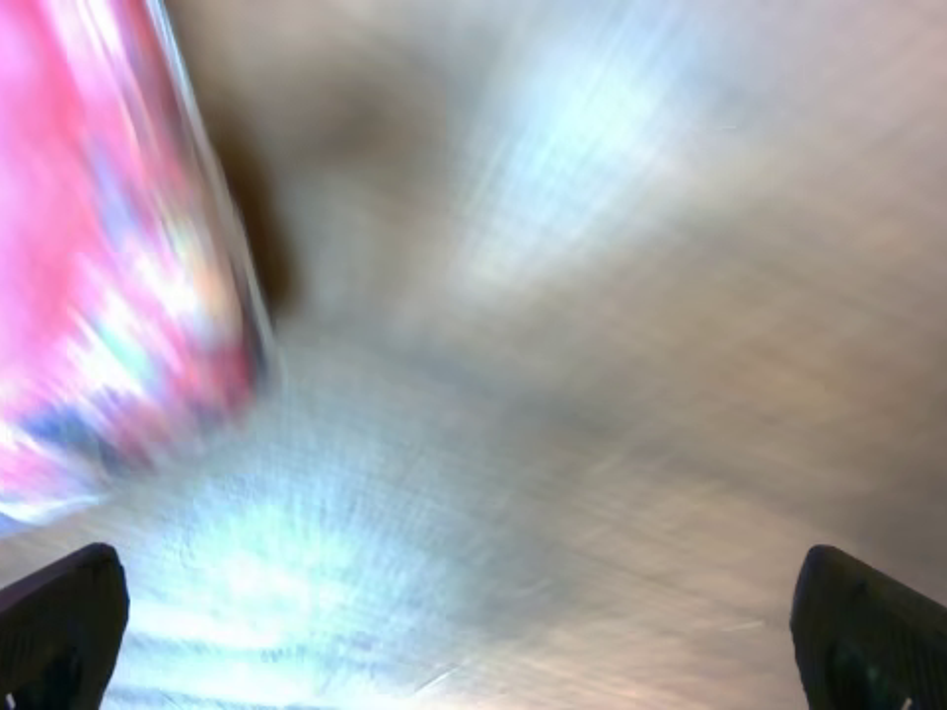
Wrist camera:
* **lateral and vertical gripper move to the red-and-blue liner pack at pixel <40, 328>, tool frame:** Left by 6.1 centimeters and up by 3.3 centimeters.
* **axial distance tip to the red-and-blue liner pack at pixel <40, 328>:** 1.8 centimeters.
